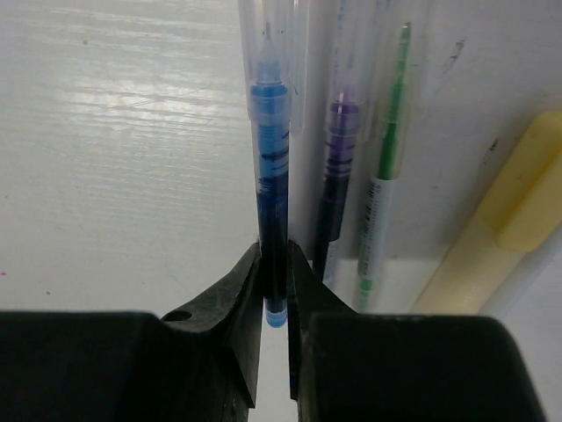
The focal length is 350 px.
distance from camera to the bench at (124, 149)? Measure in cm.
12.6 centimeters

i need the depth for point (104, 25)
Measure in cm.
10.1 centimeters

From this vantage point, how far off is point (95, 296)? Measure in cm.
17.8 centimeters

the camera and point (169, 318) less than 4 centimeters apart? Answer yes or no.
no

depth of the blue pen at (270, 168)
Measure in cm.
9.9 centimeters

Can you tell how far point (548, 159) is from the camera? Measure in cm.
10.1 centimeters

